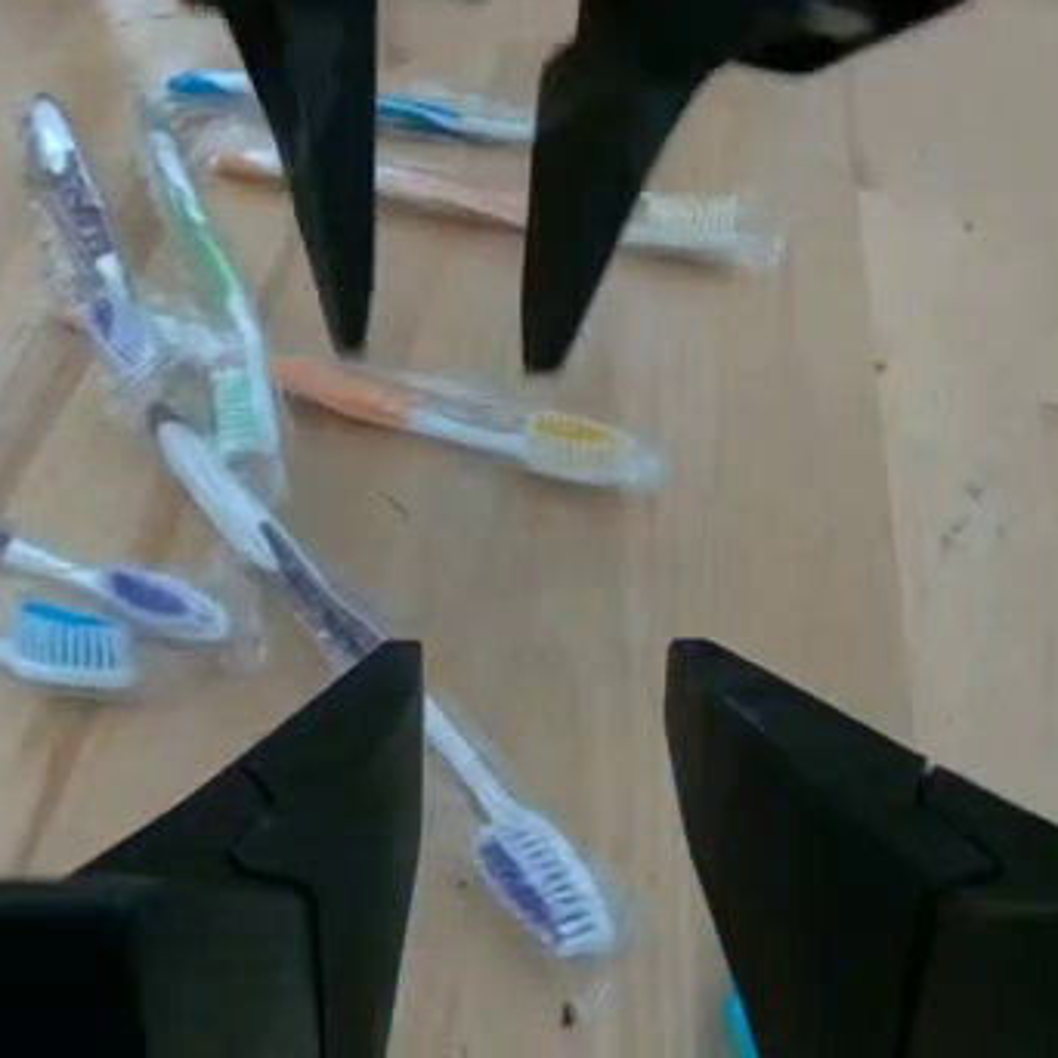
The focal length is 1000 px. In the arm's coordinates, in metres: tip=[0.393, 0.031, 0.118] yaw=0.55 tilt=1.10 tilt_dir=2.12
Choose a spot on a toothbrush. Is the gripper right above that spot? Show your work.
Toothbrush: at (518, 867)
Where the gripper would land: (504, 996)
Gap right in the picture ≈ 0.003 m
Gap up in the picture ≈ 0.018 m
Picture right, in the arm's axes = (cos(yaw), sin(yaw)) = (cos(0.55), sin(0.55)) = (0.853, 0.523)
Picture up, in the arm's axes = (-sin(yaw), cos(yaw)) = (-0.523, 0.853)
Move = gap right · picture right + gap up · picture up = 0.003 · (0.853, 0.523) + 0.018 · (-0.523, 0.853) = (-0.007, 0.017) m
New position = tip + move = (0.393, 0.031) + (-0.007, 0.017) = (0.386, 0.048) m
Length of the move = √((-0.007)² + 0.017²) = 0.018 m
Lined up (within 0.02 m)? 0.018 < 0.02, so yes
